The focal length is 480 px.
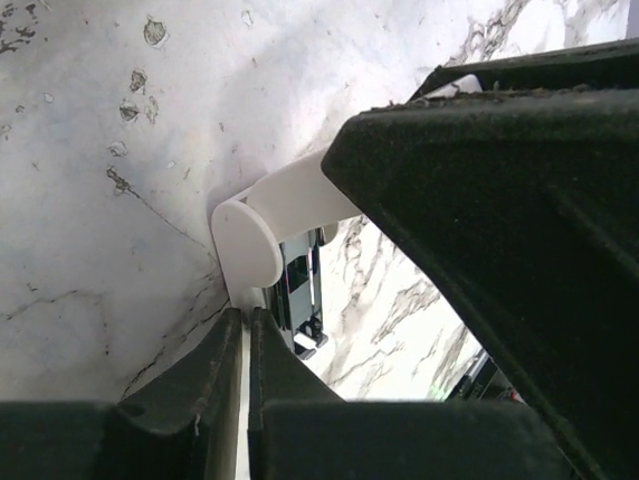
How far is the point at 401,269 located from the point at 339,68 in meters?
0.10

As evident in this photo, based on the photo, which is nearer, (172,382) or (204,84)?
(172,382)

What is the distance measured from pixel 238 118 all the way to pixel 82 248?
0.182 ft

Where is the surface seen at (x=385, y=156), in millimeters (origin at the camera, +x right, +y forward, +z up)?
(11, 82, 14)

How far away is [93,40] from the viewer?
0.327 feet

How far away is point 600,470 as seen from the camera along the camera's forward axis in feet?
0.24

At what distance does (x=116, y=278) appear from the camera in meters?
0.12

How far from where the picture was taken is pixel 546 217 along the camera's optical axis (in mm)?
70

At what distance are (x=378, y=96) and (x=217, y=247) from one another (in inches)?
3.37

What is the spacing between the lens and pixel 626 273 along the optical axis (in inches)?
2.58

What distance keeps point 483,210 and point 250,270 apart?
7.4 centimetres

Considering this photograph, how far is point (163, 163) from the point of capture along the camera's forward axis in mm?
120

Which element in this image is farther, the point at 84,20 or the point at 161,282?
the point at 161,282

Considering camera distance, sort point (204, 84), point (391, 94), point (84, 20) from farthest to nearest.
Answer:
1. point (391, 94)
2. point (204, 84)
3. point (84, 20)

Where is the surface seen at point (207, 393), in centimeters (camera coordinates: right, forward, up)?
(-1.9, 7.9, -2.6)

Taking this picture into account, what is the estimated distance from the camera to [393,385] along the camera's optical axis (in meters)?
0.26

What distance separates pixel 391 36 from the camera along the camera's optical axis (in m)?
0.18

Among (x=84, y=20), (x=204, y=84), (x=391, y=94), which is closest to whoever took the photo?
(x=84, y=20)

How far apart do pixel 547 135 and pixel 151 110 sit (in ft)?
0.28

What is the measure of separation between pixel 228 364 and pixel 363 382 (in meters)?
0.14

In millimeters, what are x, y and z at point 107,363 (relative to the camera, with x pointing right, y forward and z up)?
(-56, 122, -33)

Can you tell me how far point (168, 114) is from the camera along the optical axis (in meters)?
0.12

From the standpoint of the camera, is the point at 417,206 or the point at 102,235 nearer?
the point at 417,206
